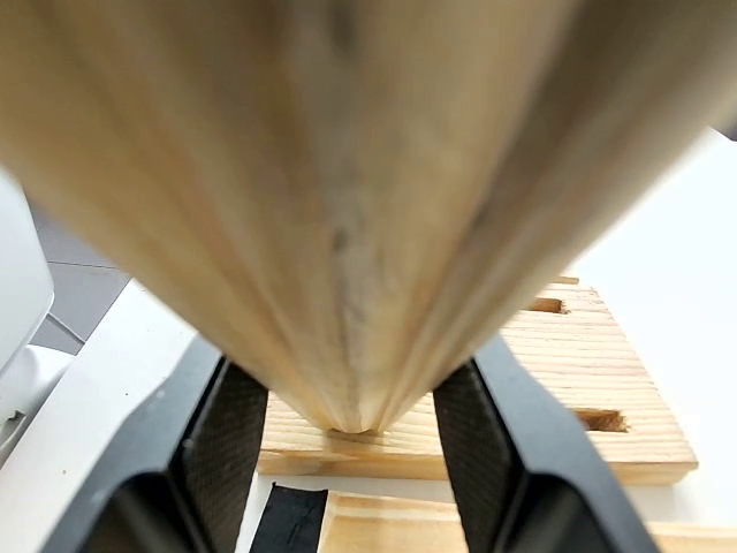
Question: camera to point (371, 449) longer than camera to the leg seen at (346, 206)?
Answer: yes

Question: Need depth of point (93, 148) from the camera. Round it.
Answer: 4 cm

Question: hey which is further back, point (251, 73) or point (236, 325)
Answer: point (236, 325)

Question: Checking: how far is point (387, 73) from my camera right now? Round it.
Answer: 3 cm

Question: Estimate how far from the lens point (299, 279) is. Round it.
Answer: 5 cm

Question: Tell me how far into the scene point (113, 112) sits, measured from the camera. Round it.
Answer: 4 cm

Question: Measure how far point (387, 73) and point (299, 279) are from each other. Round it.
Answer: 3 cm

